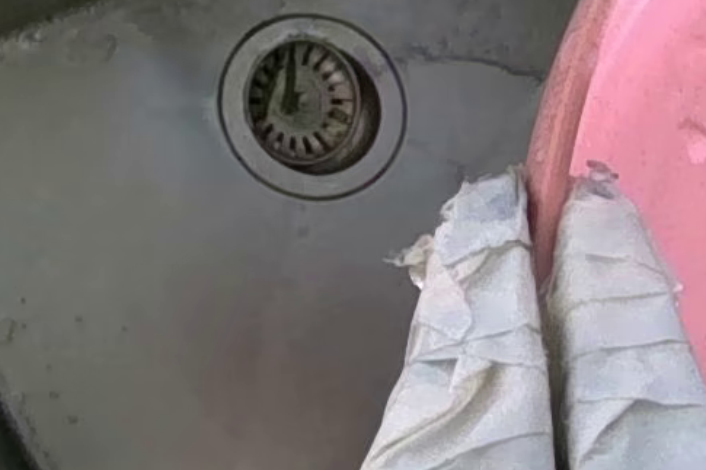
Q: I need the 3D location of the drain strainer in the camera's coordinate frame (x right, y down, z forward). What is it in centimetres?
A: (-8.1, -10.8, 60.0)
